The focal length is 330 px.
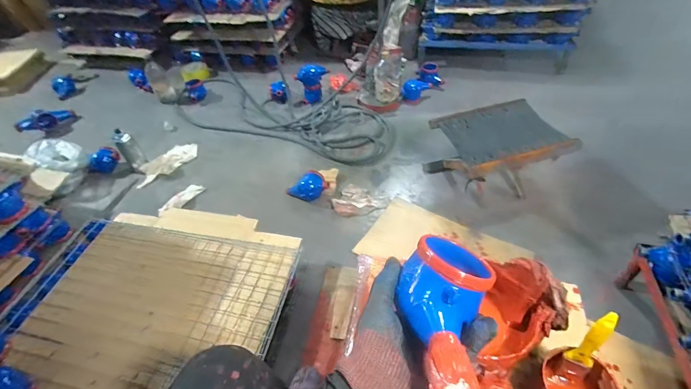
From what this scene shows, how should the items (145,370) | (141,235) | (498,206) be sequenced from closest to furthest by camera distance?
(145,370) → (141,235) → (498,206)

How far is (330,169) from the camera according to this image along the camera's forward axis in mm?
1232

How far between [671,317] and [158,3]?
2.319m

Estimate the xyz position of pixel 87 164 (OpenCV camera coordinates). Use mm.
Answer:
(-983, -115, 1272)

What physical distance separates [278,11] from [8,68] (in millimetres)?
1443

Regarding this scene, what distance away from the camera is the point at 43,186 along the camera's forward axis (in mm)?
964

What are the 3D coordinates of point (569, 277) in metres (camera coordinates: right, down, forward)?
(0.593, 0.221, 0.885)

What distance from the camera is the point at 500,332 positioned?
0.560m

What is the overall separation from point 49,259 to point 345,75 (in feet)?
4.440

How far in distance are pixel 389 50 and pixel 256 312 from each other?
1131 mm

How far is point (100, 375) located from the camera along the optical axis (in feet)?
2.324

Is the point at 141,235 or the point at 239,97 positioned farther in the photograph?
the point at 239,97

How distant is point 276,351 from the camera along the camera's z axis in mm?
819

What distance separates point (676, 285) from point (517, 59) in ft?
4.277

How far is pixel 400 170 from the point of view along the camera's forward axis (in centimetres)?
122.6

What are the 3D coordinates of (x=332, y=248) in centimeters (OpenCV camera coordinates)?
(-3.9, 16.0, 99.2)

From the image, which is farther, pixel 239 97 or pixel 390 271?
pixel 239 97

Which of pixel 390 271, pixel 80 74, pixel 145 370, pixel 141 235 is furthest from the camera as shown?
pixel 80 74

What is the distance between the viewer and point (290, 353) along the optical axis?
0.822m

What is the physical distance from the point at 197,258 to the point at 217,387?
64.2cm

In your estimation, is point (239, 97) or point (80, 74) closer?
point (239, 97)

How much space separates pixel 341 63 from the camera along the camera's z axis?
1.800 metres

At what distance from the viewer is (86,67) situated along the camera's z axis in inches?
71.37
